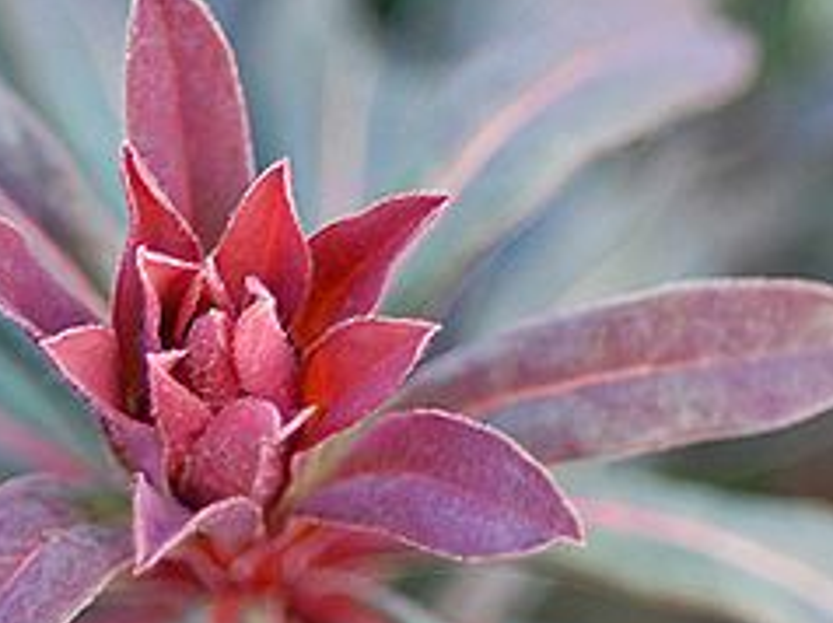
the central rosette at <246, 334> distance from viewpoint - 8.3 inches
the euphorbia plant at <316, 614> distance from viewpoint - 9.2 inches
the point at <642, 337> distance from viewpoint - 8.7 inches
the point at <603, 376> distance from viewpoint - 8.7 inches
